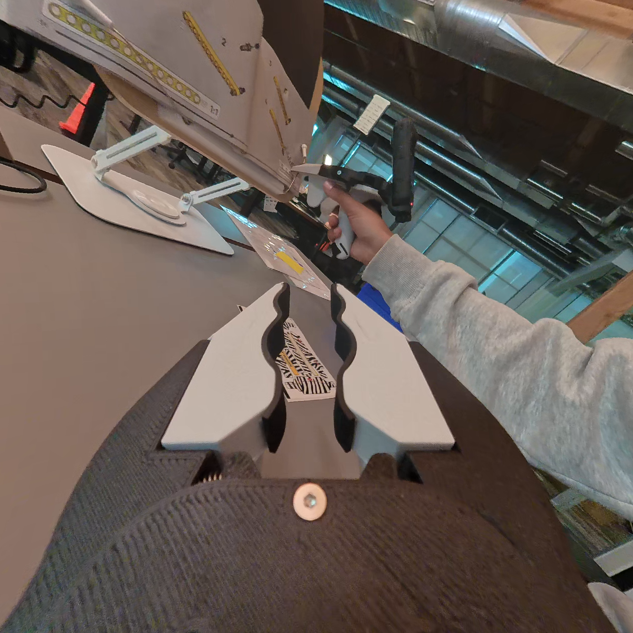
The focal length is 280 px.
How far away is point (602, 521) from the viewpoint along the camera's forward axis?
11.091 feet

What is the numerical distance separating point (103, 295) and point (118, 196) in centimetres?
21.6

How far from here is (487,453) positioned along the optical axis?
2.46 inches

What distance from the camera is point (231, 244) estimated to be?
0.521 m

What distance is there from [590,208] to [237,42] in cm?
501.1

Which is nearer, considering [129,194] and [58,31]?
[58,31]

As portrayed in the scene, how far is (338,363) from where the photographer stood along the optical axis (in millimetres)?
414

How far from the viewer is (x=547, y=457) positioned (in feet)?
1.049

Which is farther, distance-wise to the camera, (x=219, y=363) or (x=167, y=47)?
(x=167, y=47)

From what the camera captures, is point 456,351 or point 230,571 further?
point 456,351

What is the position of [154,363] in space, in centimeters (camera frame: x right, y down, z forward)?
(-11.8, 3.5, 20.2)

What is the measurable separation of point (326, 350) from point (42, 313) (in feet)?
1.055

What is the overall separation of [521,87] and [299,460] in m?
4.620

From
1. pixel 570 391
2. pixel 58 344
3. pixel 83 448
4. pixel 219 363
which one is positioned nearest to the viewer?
pixel 219 363

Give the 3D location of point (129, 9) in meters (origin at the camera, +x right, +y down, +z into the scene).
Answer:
(-0.138, -0.225, 0.200)

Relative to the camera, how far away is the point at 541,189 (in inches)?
149.69

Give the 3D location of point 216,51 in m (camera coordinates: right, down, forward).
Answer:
(-0.095, -0.252, 0.260)

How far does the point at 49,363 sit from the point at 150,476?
0.500ft

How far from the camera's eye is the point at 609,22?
224.5cm

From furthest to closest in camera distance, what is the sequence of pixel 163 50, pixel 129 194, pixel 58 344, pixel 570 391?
pixel 129 194
pixel 570 391
pixel 163 50
pixel 58 344

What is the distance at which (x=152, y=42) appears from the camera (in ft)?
0.713

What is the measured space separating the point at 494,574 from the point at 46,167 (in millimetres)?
475

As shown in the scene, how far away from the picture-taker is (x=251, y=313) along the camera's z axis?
108mm
